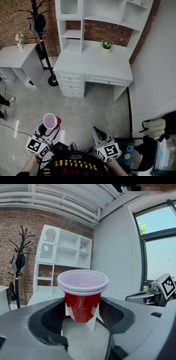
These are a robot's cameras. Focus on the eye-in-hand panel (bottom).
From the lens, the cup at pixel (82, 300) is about eighty-nine millimetres away.
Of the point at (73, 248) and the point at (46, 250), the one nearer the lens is the point at (46, 250).
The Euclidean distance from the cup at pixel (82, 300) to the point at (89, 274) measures forty-nine millimetres.
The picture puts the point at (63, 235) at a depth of one thousand one hundred seventeen millimetres.
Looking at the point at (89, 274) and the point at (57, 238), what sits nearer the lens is the point at (89, 274).
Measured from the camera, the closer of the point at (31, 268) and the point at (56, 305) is the point at (56, 305).
